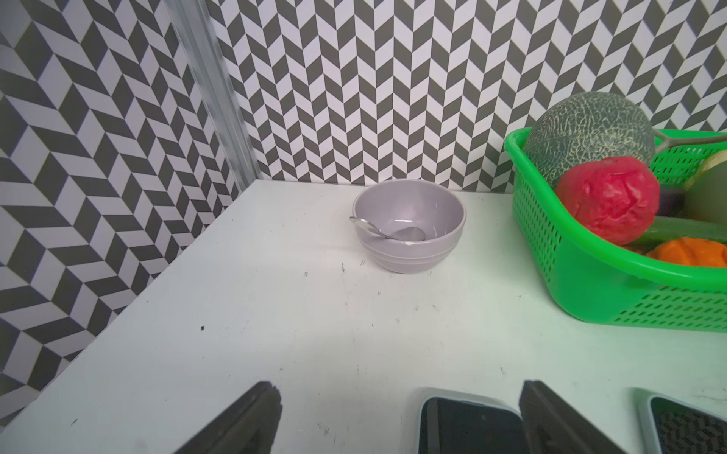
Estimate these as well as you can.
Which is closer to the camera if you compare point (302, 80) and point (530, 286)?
point (530, 286)
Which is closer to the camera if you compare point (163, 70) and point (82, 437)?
point (82, 437)
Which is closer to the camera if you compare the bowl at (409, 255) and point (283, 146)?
the bowl at (409, 255)
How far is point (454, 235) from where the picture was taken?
~9.6 inches
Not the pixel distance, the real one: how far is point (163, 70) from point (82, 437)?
~13.9 inches
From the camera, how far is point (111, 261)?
~10.7 inches
